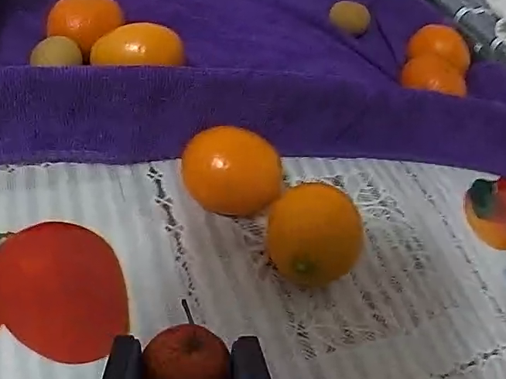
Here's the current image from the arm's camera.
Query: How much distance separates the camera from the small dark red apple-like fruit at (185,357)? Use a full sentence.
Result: The distance between the lens and the small dark red apple-like fruit at (185,357) is 11.1 cm.
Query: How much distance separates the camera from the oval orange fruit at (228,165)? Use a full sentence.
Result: The distance between the lens and the oval orange fruit at (228,165) is 15.8 cm.
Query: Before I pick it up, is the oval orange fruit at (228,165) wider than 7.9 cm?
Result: no
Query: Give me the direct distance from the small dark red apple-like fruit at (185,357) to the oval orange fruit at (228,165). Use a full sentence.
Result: The real-world distance between the small dark red apple-like fruit at (185,357) and the oval orange fruit at (228,165) is approximately 7.1 cm.
